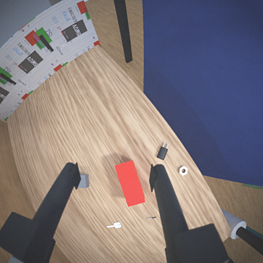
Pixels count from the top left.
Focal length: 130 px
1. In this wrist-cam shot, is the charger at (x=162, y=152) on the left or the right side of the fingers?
right
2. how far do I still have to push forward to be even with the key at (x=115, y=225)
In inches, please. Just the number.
5.5
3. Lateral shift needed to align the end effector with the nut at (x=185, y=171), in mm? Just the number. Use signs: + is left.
-203
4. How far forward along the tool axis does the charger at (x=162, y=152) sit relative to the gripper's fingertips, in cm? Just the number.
25.5
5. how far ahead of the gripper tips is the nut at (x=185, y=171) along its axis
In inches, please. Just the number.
8.6
